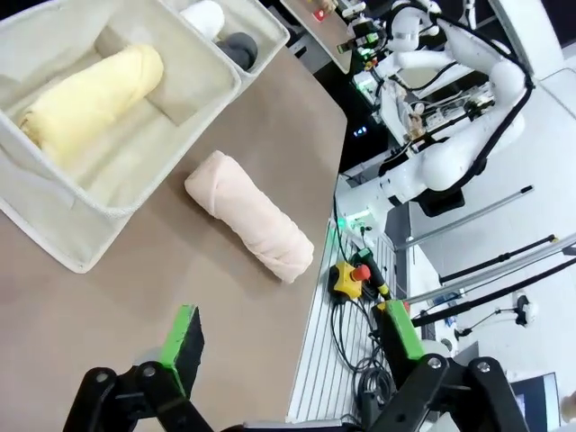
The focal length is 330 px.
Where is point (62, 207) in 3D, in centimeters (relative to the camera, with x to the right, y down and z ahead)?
(-18.5, -1.1, 22.5)

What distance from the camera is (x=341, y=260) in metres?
0.95

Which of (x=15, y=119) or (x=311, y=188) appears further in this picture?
(x=311, y=188)

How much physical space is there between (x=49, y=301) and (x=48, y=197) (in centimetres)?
10.3

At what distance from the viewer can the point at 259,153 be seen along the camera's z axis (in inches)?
23.21

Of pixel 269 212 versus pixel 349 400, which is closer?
pixel 269 212

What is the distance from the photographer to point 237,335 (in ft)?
1.31

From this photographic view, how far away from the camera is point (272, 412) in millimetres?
385

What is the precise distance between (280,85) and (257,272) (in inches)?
20.05

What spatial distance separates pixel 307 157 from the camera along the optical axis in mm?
718

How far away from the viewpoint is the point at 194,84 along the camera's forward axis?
40.2 centimetres

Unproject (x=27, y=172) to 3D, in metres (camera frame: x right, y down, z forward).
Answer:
(-0.210, -0.039, 0.203)

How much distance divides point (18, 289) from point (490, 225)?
128.58 inches

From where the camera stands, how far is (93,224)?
0.758 ft

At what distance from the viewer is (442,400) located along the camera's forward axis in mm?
89

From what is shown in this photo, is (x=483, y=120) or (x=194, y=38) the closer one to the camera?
(x=194, y=38)

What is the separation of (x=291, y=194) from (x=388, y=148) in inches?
73.21
